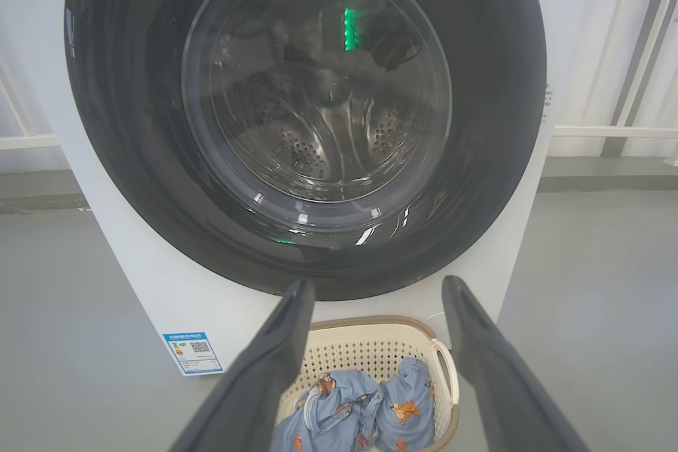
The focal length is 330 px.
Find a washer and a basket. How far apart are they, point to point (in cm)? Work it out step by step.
Washer: at (303, 137), depth ≈ 41.6 cm
Basket: at (364, 344), depth ≈ 54.1 cm
Offset in the image plane ≈ 31.7 cm
Depth offset = 54.1 - 41.6 = 12.5 cm
Distance = sqrt(offset in the image plane^2 + depth offset^2) = sqrt(31.7^2 + 12.5^2) = 34.1 cm
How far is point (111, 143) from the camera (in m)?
0.323
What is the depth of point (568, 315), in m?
0.725
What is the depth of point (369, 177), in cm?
44.5
